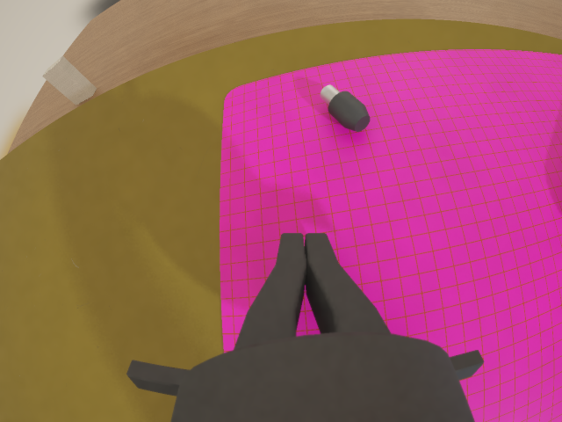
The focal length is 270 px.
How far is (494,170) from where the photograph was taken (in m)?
0.115

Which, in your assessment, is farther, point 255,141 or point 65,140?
point 65,140

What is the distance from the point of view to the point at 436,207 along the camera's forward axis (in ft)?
0.391

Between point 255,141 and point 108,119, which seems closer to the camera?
point 255,141

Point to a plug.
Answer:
(346,108)

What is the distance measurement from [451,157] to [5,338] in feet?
1.549

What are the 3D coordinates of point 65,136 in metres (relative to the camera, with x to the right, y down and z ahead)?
(-0.273, -0.094, 0.258)

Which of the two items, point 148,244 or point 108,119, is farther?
point 108,119

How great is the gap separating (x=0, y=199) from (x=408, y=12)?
6.076 feet

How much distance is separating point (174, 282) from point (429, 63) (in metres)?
0.219

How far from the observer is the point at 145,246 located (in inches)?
6.27

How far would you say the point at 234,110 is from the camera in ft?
0.582

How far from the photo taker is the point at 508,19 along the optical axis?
0.956 metres

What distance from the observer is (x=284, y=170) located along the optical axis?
0.489 feet

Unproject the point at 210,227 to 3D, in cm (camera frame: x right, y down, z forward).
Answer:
(-4.0, 0.9, 15.1)

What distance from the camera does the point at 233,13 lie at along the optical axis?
1553 millimetres

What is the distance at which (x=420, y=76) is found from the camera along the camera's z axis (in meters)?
0.148

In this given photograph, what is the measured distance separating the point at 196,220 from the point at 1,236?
1.265 ft
